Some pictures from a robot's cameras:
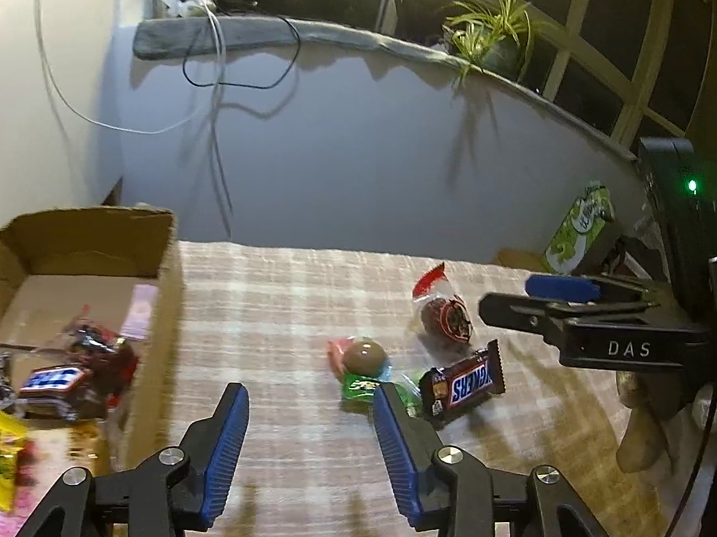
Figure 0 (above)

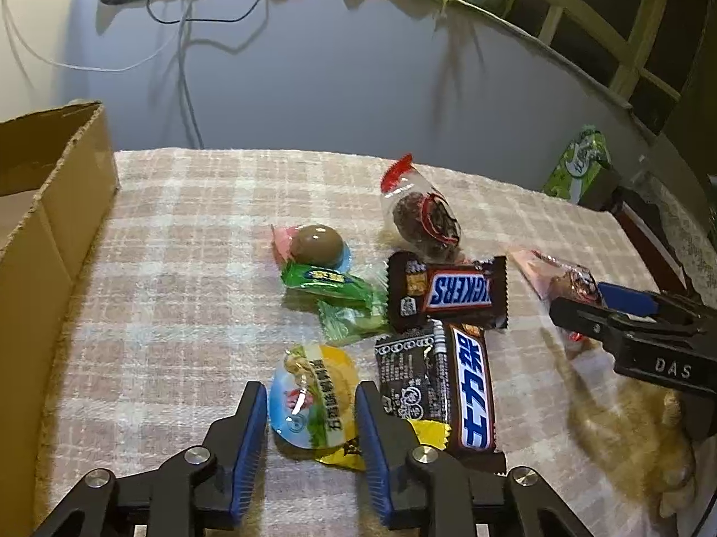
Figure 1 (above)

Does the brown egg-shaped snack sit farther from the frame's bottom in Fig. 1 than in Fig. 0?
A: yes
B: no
A: yes

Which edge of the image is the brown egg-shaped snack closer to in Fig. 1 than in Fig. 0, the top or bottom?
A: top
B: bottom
A: top

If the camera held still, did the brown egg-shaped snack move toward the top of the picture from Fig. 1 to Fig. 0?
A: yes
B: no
B: no

